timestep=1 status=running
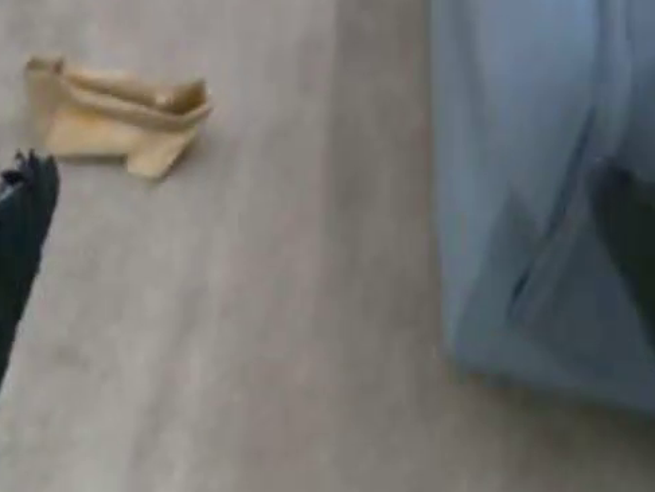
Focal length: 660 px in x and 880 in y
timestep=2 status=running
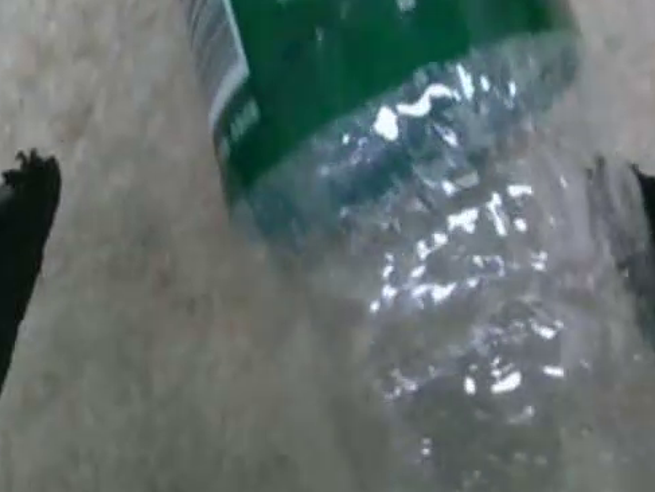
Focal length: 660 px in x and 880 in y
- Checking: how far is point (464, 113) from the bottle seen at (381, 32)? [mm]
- Roughly 14mm.
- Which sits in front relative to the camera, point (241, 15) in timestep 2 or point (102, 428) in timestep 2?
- Point (241, 15) in timestep 2 is the nearer one.
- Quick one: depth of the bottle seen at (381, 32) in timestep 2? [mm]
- It's roughly 85mm from the lens.
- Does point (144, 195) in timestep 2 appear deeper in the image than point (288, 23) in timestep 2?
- yes
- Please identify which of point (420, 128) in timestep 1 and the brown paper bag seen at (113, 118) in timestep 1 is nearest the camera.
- That would be the brown paper bag seen at (113, 118) in timestep 1.
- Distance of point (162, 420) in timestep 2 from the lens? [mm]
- 123mm, roughly.
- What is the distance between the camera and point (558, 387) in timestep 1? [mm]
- It's 587mm away.
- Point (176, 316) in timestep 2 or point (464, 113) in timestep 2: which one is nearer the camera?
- Point (464, 113) in timestep 2 is closer to the camera.
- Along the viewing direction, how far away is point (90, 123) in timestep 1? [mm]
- Depth: 647mm.
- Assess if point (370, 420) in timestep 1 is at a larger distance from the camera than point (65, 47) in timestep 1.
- no
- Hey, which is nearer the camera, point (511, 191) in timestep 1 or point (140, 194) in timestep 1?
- Pretty sure it's point (511, 191) in timestep 1.
